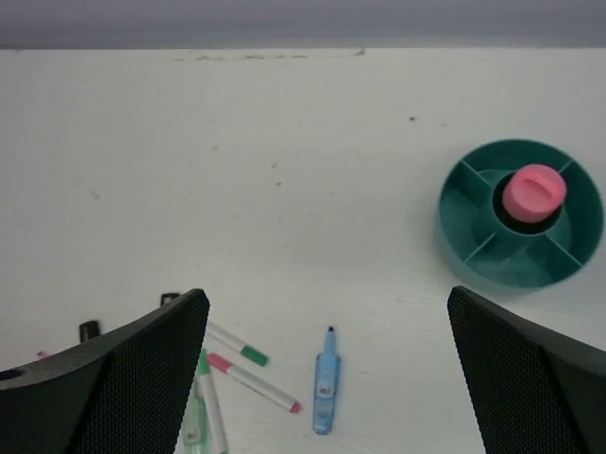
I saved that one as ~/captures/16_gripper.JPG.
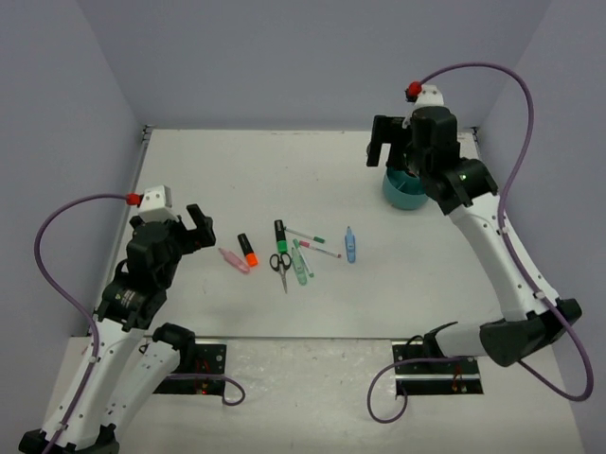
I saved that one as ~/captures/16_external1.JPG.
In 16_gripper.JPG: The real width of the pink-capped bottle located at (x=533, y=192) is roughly 4.4 centimeters.
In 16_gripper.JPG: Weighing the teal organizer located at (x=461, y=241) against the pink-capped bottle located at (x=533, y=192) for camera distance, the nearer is the pink-capped bottle.
